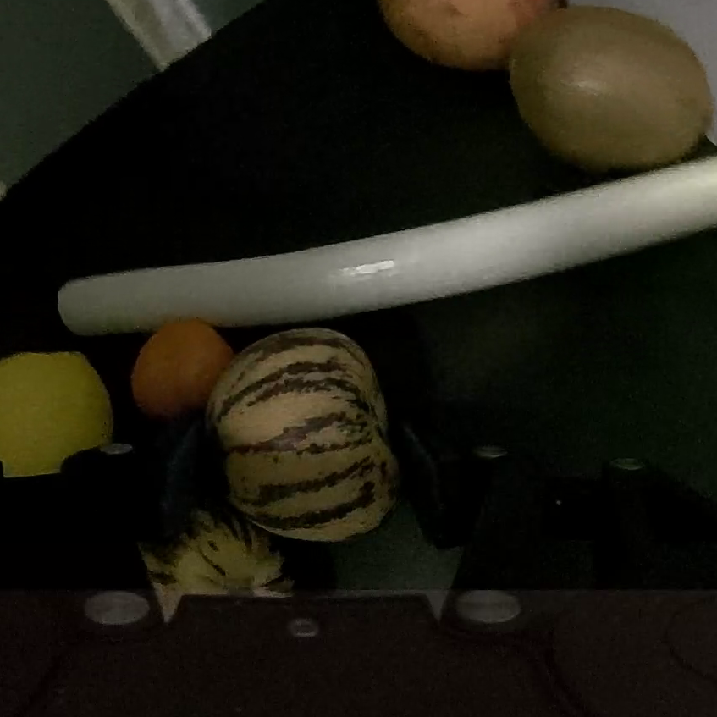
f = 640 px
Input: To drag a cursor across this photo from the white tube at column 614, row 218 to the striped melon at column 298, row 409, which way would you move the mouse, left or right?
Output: left
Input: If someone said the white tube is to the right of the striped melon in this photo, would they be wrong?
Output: no
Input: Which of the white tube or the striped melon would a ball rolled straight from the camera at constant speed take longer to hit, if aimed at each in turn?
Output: the white tube
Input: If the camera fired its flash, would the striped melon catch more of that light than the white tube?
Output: yes
